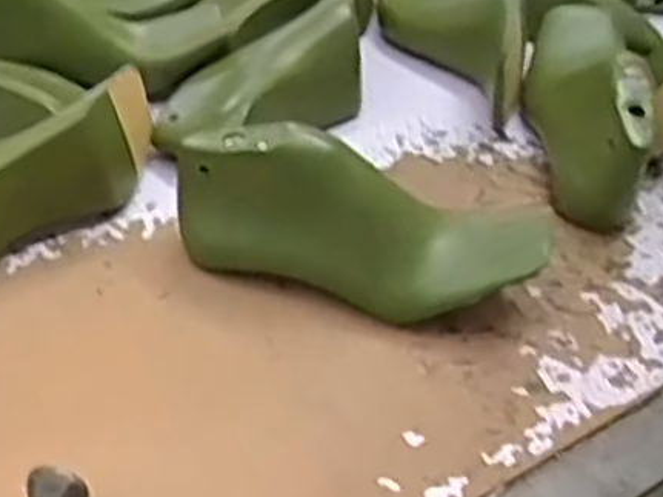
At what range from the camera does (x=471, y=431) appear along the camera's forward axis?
522mm

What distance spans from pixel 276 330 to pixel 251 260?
0.048 m

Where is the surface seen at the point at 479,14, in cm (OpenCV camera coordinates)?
(11.4, -18.1, 79.0)

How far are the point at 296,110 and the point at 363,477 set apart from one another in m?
0.294

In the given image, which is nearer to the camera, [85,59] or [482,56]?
[85,59]

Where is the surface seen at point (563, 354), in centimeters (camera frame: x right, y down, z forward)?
(13.4, 6.2, 58.0)

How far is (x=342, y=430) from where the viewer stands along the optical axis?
0.519 m

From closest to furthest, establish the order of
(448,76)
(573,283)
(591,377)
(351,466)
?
1. (351,466)
2. (591,377)
3. (573,283)
4. (448,76)

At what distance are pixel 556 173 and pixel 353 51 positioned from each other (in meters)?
0.172

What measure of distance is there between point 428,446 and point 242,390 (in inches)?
4.11

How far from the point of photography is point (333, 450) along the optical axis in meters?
0.509

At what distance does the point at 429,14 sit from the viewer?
2.753 feet

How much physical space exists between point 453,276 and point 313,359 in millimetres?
94

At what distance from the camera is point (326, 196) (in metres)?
0.565

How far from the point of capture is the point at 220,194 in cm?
57.6

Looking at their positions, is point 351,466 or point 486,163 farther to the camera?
point 486,163

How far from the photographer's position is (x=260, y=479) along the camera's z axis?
0.491 m

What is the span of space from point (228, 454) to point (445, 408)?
119 mm

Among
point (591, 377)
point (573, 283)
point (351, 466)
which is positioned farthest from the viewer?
point (573, 283)

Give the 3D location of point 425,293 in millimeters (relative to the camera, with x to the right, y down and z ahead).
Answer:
(54, 26, 571)

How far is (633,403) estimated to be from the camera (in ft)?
1.824

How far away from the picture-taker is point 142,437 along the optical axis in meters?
0.501

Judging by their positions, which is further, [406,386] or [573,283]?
[573,283]
